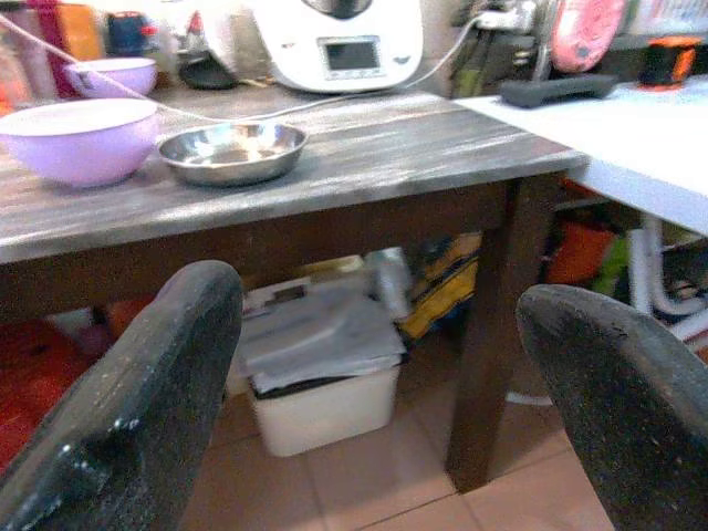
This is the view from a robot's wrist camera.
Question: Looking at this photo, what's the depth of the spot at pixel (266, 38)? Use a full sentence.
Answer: From the viewpoint of this photo, the spot at pixel (266, 38) is 29.3 inches away.

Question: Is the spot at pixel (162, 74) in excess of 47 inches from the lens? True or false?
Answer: False.

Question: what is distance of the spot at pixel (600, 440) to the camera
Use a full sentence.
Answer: From where the picture was taken, the spot at pixel (600, 440) is about 3.0 inches away.

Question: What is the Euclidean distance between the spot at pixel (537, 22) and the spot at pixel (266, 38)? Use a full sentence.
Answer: The Euclidean distance from the spot at pixel (537, 22) to the spot at pixel (266, 38) measures 19.9 inches.

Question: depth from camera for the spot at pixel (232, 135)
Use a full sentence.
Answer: The distance between the lens and the spot at pixel (232, 135) is 20.0 inches.

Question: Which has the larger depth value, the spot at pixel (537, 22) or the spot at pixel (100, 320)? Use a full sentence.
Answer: Given the spot at pixel (537, 22) and the spot at pixel (100, 320), the farther one from the lens is the spot at pixel (100, 320).

